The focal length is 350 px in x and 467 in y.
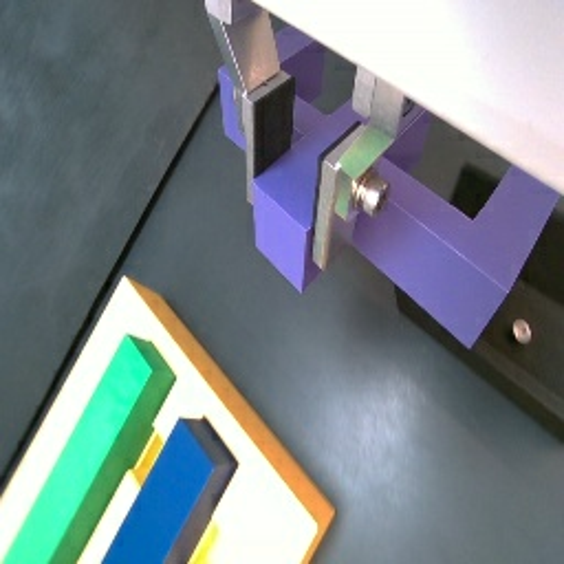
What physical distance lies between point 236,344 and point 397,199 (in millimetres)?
203

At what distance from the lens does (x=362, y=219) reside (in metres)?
0.16

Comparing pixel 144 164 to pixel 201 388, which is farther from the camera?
pixel 144 164

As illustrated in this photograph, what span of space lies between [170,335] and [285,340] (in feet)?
0.32

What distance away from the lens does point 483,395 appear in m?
0.24

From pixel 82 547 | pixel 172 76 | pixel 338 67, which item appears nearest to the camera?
pixel 82 547

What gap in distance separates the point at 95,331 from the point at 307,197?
9.80 inches

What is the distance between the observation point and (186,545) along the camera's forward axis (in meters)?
0.23

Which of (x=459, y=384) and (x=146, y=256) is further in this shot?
(x=146, y=256)

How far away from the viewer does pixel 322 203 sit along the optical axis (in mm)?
127

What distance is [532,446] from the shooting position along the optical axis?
8.75 inches

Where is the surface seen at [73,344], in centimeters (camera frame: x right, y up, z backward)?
(-23.5, -5.3, -40.0)

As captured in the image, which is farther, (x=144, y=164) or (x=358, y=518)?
(x=144, y=164)

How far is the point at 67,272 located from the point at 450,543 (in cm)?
40.1

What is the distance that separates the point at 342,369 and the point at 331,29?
8.84 inches

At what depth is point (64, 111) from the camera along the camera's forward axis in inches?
13.87

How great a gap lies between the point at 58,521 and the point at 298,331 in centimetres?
21.0

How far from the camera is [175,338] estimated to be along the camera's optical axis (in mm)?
290

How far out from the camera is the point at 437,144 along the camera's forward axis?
0.29 metres

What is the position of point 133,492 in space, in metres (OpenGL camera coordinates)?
(-0.109, -0.120, -0.264)

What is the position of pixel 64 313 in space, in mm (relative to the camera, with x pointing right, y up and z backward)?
(-234, -25, -381)

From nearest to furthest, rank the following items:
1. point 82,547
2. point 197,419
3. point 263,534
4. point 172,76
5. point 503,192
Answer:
point 503,192 < point 263,534 < point 197,419 < point 82,547 < point 172,76

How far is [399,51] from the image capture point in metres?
0.07
